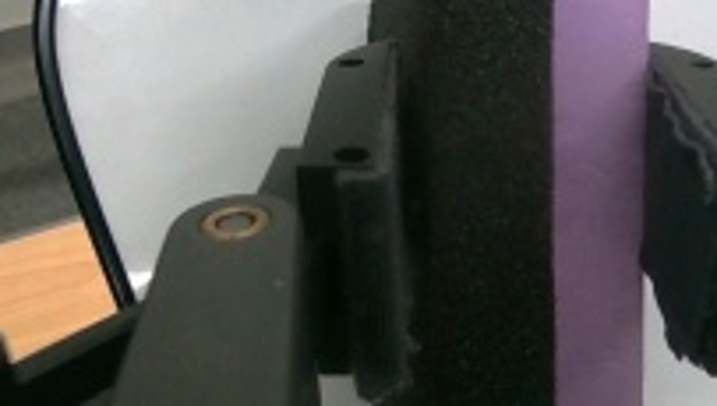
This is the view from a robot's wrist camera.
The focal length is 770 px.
the eraser at pixel column 517, row 270 camera distance: 10.2 centimetres
pixel column 125, row 61 distance from lens: 12.7 centimetres
measured distance the eraser at pixel column 517, row 270 to pixel column 174, row 26: 6.8 centimetres
measured depth of pixel column 128, row 227: 13.1 centimetres
pixel column 280, row 111 depth estimate: 13.2 centimetres
